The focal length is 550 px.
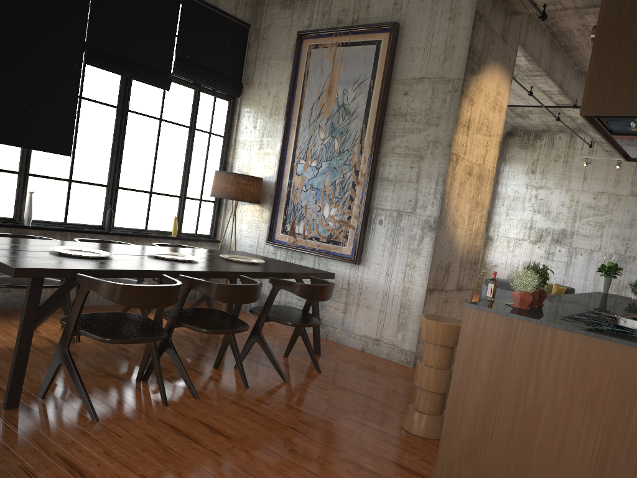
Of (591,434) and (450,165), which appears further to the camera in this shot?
(450,165)

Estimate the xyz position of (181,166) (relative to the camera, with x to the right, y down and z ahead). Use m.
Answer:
(-2.03, -1.34, 8.19)

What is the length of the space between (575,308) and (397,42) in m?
4.24

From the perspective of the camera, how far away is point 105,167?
724 centimetres

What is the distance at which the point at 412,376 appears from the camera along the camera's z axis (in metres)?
6.34

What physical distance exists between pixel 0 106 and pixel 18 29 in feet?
2.87

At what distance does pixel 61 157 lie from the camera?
6777 millimetres

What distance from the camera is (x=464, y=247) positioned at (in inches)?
290

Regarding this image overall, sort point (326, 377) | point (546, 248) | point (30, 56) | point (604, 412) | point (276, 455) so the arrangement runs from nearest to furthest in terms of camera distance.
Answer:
point (604, 412)
point (276, 455)
point (326, 377)
point (30, 56)
point (546, 248)

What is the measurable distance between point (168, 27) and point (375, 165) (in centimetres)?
342

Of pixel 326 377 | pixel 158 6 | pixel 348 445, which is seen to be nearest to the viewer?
pixel 348 445

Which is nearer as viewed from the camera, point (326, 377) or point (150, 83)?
point (326, 377)

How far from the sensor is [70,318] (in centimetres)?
398

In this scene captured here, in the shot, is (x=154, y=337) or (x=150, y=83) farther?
(x=150, y=83)

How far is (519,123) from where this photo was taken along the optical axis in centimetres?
1652

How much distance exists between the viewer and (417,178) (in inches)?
268

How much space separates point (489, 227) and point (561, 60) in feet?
26.7

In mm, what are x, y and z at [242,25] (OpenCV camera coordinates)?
(-1175, -3570, 8503)

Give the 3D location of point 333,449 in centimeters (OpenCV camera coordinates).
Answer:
(11, 141, 403)

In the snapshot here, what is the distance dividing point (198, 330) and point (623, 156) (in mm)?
3727

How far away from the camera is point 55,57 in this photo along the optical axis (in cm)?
644

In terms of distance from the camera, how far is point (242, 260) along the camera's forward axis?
6.42m

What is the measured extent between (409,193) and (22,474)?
5.11 metres
